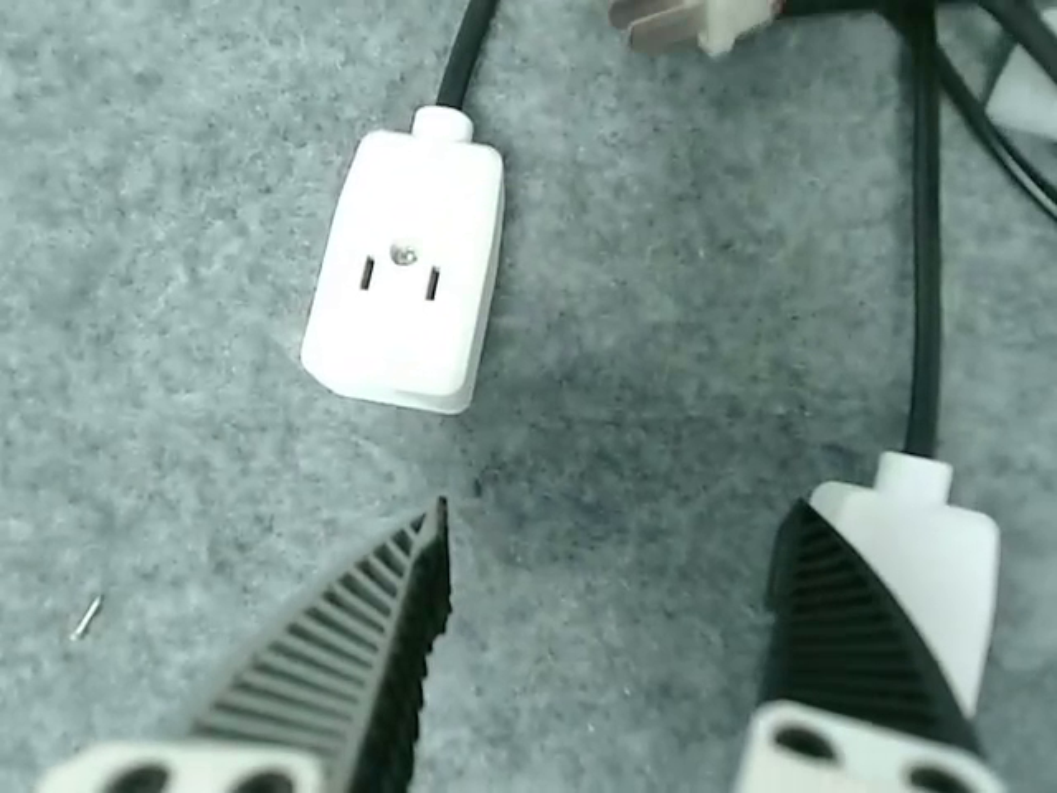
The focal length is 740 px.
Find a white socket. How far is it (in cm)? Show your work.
Position in the image: (405, 273)
Endpoints: (379, 402), (447, 108)
Apparent size = √((447 − 379)² + (402 − 108)²) = 302 px
Actual size ≈ 5.8 cm
Depth = focal length × actual size / apparent size = 740 × 5.8 / 302 = 14.2 cm
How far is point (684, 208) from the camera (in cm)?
15.3
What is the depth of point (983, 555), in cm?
12.9
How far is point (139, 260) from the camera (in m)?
0.158
